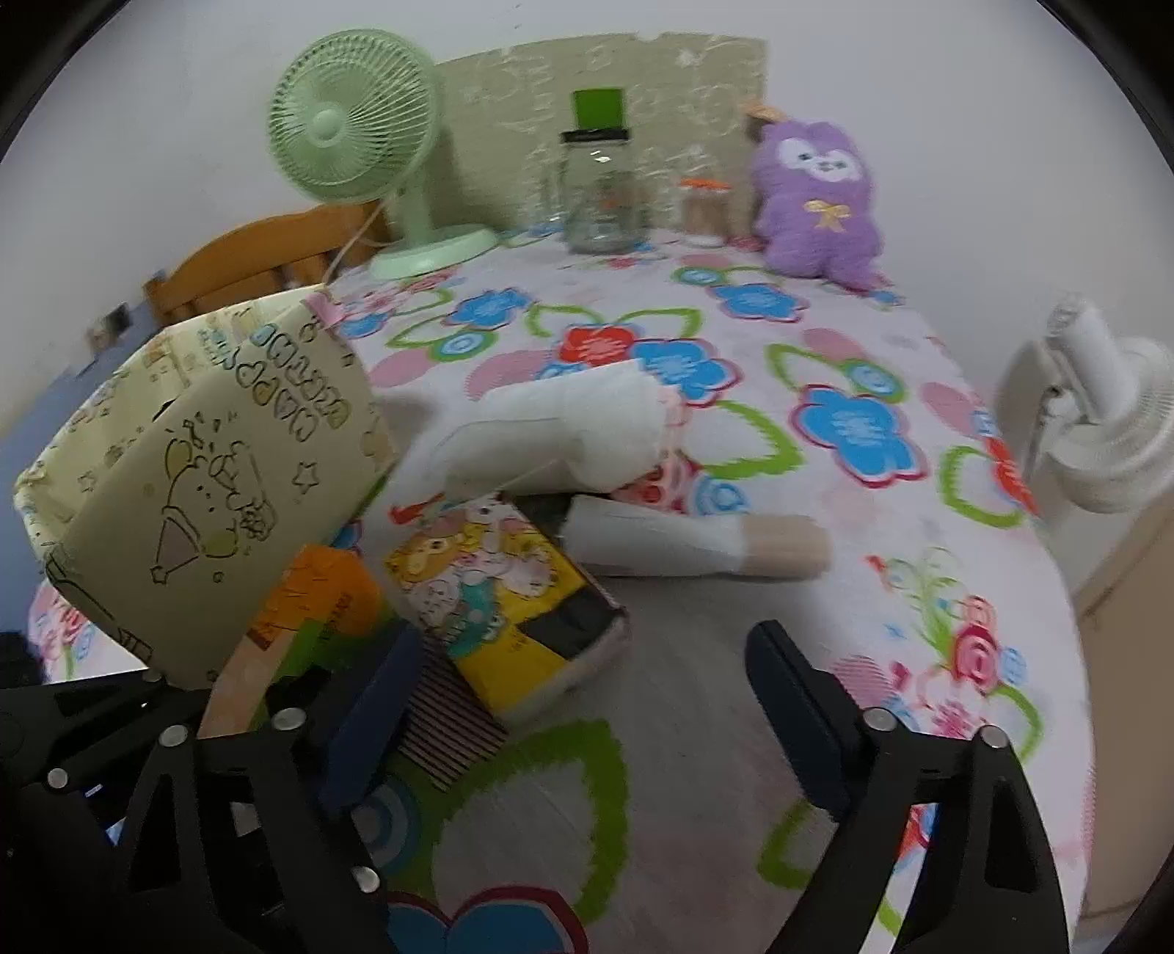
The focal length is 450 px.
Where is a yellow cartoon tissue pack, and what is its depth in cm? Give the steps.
Location: (523, 624)
Opposite edges: (446, 648), (564, 555)
Apparent size = sqrt((564 - 446)^2 + (648 - 555)^2) = 150 px
Real size ≈ 4.5 cm
Distance = focal length * real size / apparent size = 450 * 4.5 / 150 = 13.5 cm
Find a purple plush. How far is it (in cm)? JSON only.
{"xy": [813, 180], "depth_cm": 31.5}
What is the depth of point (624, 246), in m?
0.413
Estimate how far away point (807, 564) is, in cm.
14.2
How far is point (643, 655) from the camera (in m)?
0.139
